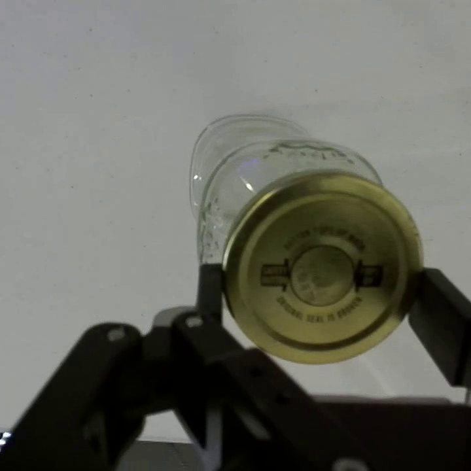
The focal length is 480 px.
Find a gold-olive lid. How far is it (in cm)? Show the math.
Location: (324, 244)
Edges: (291, 360), (349, 174)
Size in pixels = √((349 - 291)² + (360 - 174)²) = 195 px
Actual size ≈ 6.6 cm
Distance from the camera = focal length × actual size / size in pixels = 480 × 6.6 / 195 = 16.2 cm
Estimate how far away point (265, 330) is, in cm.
16.3
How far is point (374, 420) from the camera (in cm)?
9.1
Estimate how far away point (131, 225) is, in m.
0.334
